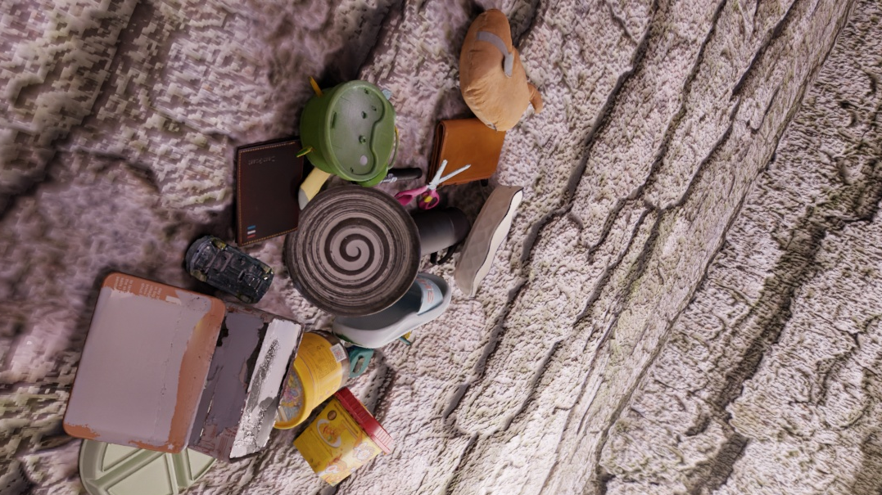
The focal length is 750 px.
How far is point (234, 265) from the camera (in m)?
0.875
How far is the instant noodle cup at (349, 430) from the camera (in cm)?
120.6
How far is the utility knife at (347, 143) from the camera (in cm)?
94.8
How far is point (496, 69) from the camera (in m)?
1.057
